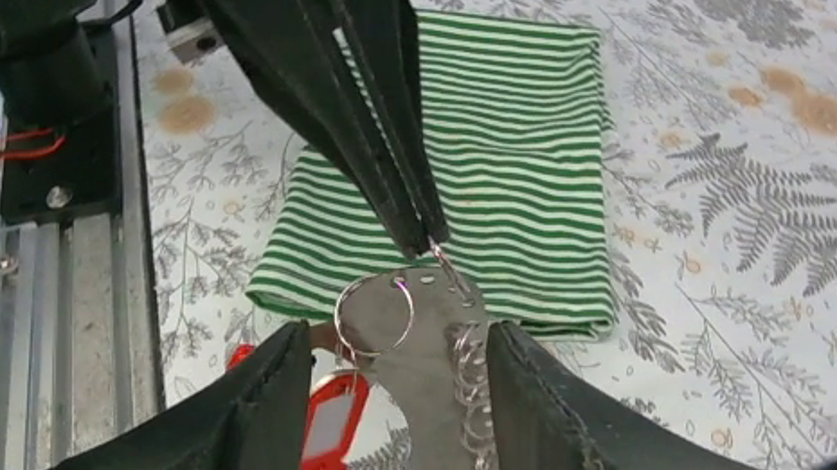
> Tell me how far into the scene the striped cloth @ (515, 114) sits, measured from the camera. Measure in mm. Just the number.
476
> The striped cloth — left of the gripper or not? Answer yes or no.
No
